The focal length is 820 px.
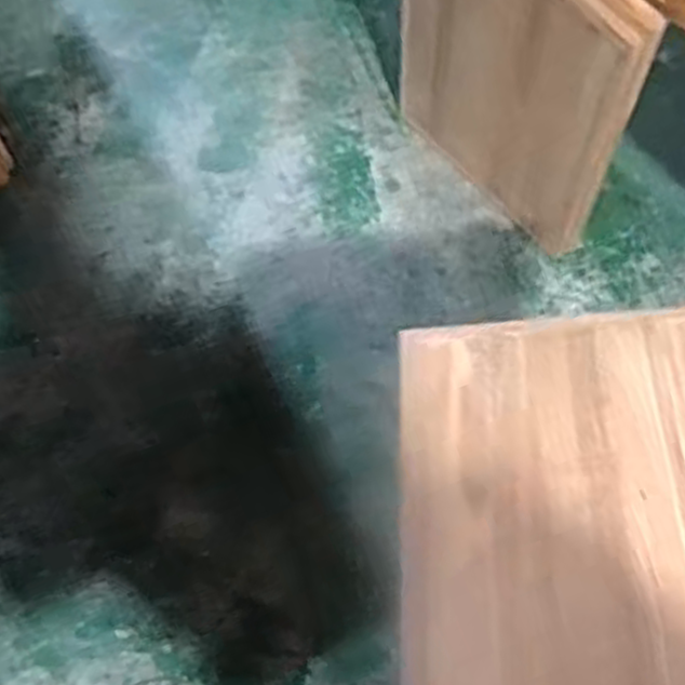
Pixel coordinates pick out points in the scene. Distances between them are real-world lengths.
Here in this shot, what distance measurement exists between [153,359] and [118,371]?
0.07m

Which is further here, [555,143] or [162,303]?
[162,303]

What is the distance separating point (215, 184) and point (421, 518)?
4.014ft

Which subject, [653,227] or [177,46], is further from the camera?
[177,46]

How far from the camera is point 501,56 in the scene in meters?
1.46

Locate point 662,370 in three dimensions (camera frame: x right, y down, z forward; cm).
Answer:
(30.7, 2.5, 76.0)

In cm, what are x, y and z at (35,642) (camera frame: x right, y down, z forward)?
(-52.3, 52.7, 147.0)

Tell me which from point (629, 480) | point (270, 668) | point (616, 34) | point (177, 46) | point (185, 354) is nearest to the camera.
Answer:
point (629, 480)

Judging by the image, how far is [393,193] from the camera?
173.7cm

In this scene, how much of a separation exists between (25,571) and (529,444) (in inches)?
43.22

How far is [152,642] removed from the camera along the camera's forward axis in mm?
1441

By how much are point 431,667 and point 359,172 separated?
1.29 m

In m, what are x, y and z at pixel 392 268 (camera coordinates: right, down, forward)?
(0.111, -0.135, 1.706)

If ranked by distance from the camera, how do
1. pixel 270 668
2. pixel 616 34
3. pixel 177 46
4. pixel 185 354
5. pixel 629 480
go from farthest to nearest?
pixel 177 46, pixel 185 354, pixel 270 668, pixel 616 34, pixel 629 480

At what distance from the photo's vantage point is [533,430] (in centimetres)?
74.3

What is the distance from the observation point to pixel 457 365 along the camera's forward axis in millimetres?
805

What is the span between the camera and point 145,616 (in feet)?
4.79

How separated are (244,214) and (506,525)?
47.10 inches

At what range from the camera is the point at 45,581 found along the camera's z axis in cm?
149.3

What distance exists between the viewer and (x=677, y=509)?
657 mm

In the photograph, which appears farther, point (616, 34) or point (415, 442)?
point (616, 34)

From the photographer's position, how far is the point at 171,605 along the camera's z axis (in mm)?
1467

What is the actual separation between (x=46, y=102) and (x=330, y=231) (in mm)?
642
